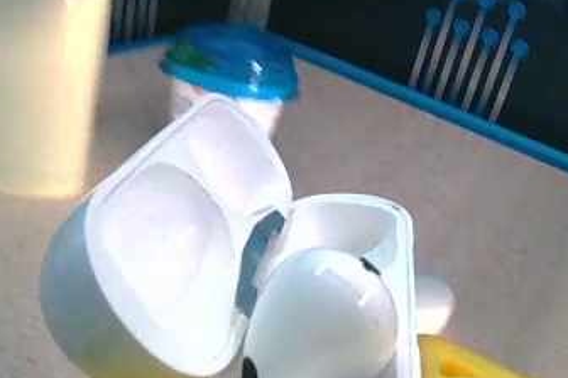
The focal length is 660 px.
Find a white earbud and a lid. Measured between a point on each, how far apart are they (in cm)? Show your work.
White earbud: at (320, 341), depth ≈ 6.5 cm
Lid: at (230, 59), depth ≈ 45.6 cm
Gap across the image ≈ 9.4 cm
Depth gap = 45.6 − 6.5 = 39.1 cm
Total distance = √(gap across the image² + depth gap²) = √(9.4² + 39.1²) = 40.2 cm
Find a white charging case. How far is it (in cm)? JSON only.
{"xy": [144, 291], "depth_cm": 6.3}
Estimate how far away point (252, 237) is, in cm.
8.7
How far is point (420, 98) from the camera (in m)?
0.823
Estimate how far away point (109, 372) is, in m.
0.061
